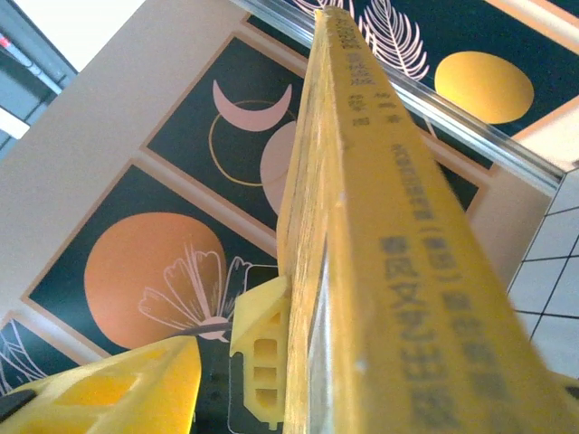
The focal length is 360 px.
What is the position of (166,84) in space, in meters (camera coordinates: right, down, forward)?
(-0.257, -0.285, 0.742)

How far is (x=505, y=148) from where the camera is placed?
2.370ft

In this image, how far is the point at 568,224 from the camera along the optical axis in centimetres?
58.3

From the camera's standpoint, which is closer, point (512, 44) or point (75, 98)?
point (512, 44)

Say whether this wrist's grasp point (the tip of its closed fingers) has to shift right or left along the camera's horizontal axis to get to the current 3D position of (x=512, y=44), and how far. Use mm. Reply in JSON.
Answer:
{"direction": "right", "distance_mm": 346}

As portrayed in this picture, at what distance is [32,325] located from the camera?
644 mm

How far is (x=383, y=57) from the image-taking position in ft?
2.401

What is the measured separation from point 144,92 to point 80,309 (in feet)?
1.462

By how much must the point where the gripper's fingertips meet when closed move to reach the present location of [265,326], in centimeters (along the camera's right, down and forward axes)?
(-1.2, 1.1, 5.8)

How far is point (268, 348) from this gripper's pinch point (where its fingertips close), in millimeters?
64

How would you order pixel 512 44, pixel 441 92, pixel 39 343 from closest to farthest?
pixel 512 44 < pixel 39 343 < pixel 441 92

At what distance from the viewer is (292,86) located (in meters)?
0.751

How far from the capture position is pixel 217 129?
72.6 cm

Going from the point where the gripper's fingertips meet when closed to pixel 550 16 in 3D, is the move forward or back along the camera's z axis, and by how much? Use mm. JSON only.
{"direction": "forward", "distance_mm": 395}

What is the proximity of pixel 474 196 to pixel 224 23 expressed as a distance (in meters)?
0.644

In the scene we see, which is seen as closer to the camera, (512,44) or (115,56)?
(512,44)

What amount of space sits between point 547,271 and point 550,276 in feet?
0.038

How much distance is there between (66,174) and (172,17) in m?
0.402

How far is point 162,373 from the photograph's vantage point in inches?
2.74

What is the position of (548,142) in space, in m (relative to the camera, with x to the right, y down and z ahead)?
(0.492, -0.149, 0.670)

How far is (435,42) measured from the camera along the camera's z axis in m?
0.629

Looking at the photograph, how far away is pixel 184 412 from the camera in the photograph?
0.268ft

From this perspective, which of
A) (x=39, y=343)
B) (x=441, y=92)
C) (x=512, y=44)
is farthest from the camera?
(x=441, y=92)

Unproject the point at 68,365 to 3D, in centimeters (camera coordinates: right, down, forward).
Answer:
(-39.5, 25.9, 63.3)

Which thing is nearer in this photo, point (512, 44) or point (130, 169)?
point (512, 44)

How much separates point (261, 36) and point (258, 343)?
0.764 m
